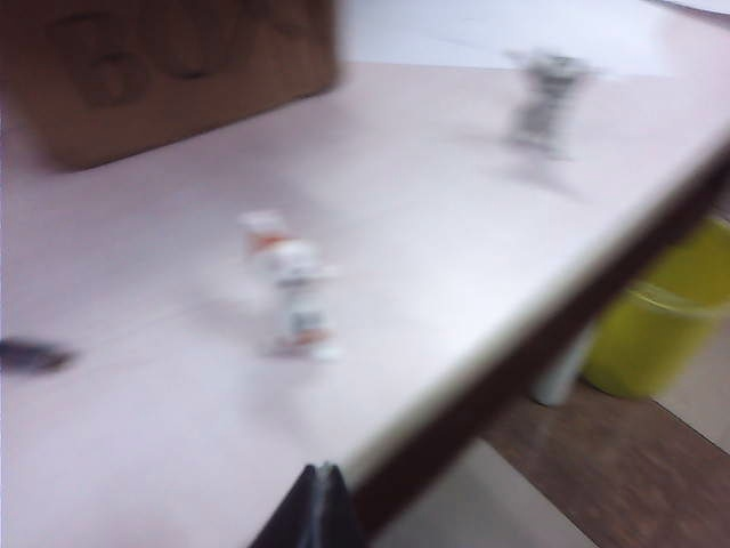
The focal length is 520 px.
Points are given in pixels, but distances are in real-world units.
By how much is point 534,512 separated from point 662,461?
0.26 meters

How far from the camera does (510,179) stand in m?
0.28

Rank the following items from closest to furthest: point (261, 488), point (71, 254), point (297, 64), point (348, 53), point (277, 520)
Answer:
point (277, 520), point (261, 488), point (71, 254), point (297, 64), point (348, 53)

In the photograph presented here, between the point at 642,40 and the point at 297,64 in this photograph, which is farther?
the point at 642,40

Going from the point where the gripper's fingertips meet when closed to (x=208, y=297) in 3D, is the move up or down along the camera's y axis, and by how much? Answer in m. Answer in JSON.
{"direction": "up", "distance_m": 0.028}

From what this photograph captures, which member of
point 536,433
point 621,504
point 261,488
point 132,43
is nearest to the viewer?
point 261,488

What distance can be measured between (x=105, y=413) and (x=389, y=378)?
0.347 ft

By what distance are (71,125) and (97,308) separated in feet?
0.38

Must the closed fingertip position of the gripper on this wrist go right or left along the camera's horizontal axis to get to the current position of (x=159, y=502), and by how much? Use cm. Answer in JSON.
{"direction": "left", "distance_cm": 6.1}

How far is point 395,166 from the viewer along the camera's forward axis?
28.8 centimetres

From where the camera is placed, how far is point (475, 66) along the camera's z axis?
0.36 m

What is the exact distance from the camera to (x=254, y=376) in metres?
0.20

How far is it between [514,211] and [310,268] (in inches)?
5.00

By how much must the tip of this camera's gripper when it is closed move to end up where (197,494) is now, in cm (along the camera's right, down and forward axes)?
(-4.9, 3.4, 7.6)

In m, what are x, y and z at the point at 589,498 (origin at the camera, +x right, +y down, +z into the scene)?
(0.368, 0.383, 0.894)

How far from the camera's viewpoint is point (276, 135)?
312mm

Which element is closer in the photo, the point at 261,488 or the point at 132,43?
the point at 261,488

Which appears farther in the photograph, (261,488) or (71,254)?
(71,254)

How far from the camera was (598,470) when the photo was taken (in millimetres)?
924

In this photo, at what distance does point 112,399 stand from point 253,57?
0.21m

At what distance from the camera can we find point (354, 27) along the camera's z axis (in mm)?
406

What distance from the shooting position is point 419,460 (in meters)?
0.21

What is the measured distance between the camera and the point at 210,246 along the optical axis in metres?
0.25

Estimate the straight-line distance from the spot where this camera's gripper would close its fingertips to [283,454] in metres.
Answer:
0.09

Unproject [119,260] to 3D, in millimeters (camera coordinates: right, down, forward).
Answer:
(-120, -7, 245)

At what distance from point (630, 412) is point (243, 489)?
1.00 m

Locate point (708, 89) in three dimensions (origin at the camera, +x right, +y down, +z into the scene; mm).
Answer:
(214, -119, 332)
